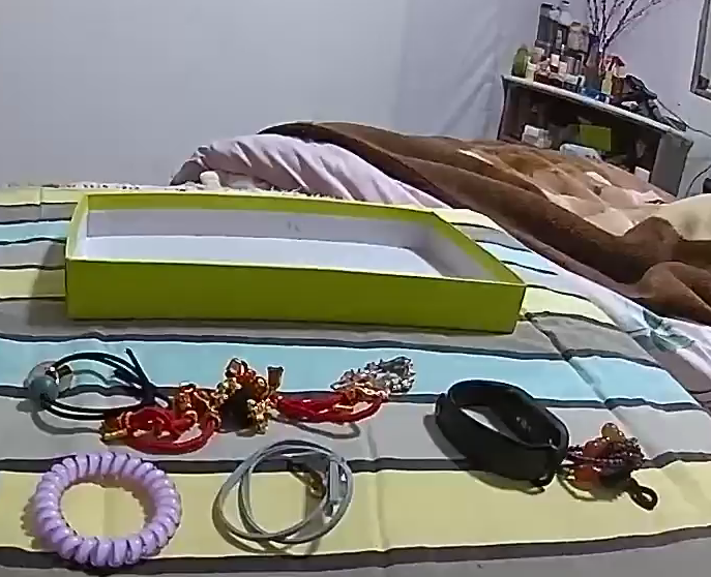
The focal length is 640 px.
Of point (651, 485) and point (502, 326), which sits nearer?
point (651, 485)

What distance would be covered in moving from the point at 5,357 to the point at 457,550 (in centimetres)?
22.3

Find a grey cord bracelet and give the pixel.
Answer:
(285, 496)

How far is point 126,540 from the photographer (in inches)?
7.10

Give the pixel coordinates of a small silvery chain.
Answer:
(377, 377)

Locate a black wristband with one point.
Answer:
(502,424)

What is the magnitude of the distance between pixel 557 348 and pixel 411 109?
1.893m

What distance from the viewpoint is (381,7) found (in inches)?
75.05

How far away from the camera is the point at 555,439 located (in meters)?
0.279

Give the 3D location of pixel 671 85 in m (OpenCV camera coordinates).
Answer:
(1.408, -0.939, 2.451)

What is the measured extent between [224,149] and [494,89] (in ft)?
6.247

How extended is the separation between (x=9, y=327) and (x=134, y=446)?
0.123 metres

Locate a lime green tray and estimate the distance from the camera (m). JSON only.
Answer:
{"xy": [285, 290], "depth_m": 0.346}

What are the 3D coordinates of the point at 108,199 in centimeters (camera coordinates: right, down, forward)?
(-17.6, -7.1, 44.1)

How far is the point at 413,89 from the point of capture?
214.3 centimetres

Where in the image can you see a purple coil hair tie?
(108, 508)

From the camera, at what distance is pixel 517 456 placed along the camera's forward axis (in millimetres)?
261

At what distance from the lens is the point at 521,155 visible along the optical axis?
1.214m

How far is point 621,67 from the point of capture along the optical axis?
2.545 m

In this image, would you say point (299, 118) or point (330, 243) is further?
point (299, 118)

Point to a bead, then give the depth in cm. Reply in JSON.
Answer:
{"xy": [43, 386], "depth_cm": 24.4}

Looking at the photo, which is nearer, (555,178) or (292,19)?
(555,178)

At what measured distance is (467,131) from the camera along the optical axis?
246.8cm
